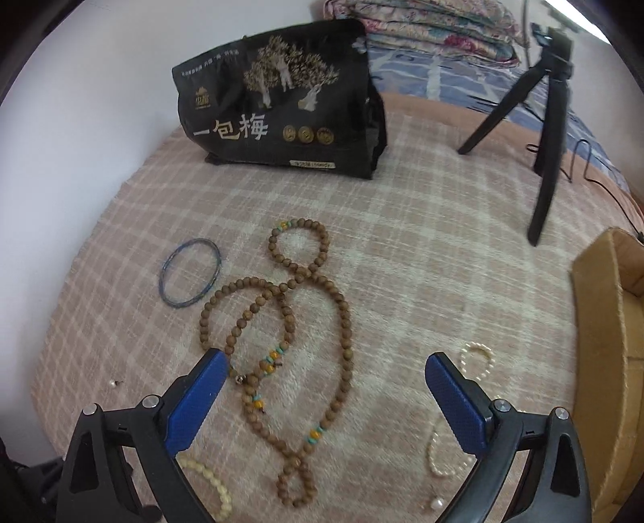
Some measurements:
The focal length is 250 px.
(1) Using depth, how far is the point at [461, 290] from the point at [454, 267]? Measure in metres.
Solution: 0.019 metres
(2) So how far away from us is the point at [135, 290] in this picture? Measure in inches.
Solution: 7.9 inches
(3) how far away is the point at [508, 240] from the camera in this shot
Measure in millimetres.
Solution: 168 millimetres
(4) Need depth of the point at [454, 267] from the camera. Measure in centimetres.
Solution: 16.4 centimetres
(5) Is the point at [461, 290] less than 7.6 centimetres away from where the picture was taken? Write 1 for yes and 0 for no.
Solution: 0
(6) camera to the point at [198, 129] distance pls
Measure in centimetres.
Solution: 23.0 centimetres
